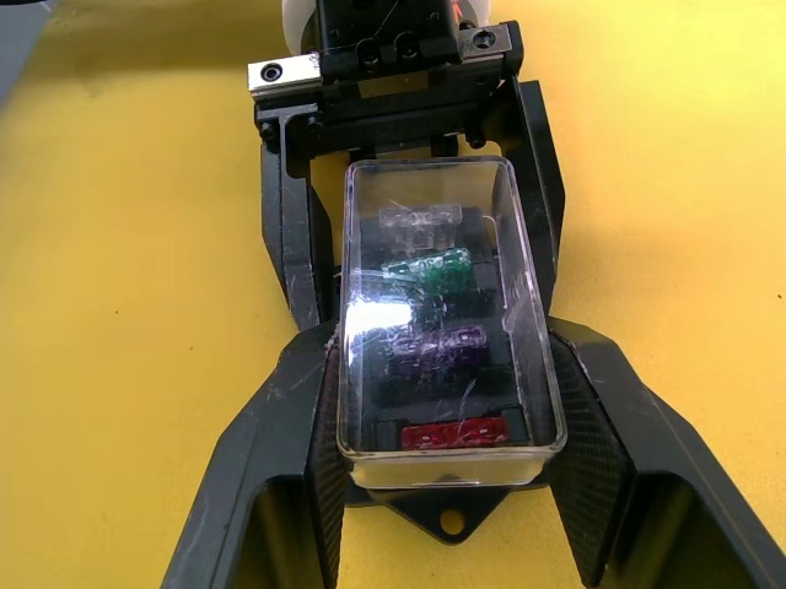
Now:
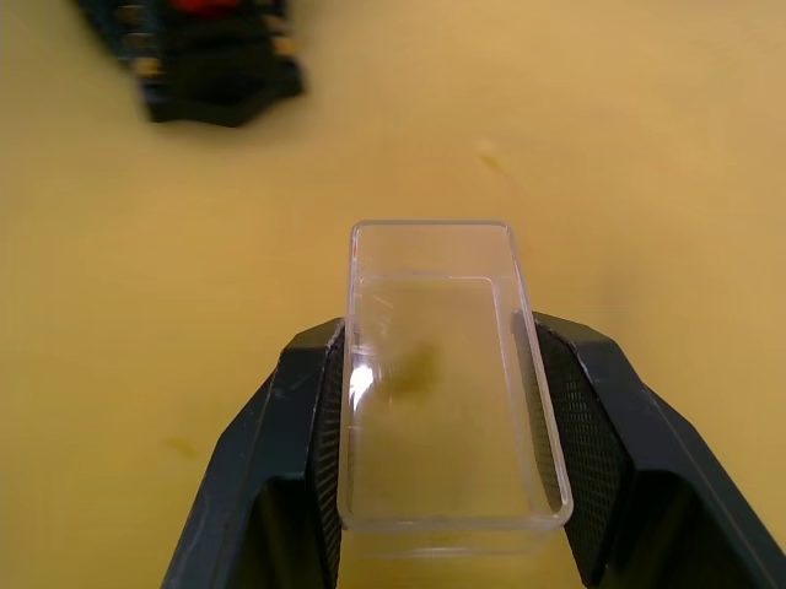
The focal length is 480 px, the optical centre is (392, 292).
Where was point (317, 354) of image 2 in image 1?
on the gripper
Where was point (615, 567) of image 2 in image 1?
on the gripper
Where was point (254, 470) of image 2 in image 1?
on the gripper
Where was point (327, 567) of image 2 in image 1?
on the gripper
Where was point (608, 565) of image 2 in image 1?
on the gripper
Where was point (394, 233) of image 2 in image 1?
moved
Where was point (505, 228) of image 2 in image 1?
moved
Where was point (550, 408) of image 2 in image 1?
moved
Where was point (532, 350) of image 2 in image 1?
moved
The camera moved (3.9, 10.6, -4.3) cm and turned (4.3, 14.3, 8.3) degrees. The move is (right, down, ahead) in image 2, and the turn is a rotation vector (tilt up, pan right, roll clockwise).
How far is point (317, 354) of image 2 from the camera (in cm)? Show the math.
Same point in image 1: it moves with the camera, so can't triangulate
Depth by eye ~ 7.3 cm
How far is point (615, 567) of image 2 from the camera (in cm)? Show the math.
Same point in image 1: it moves with the camera, so can't triangulate
Depth by eye ~ 6.3 cm
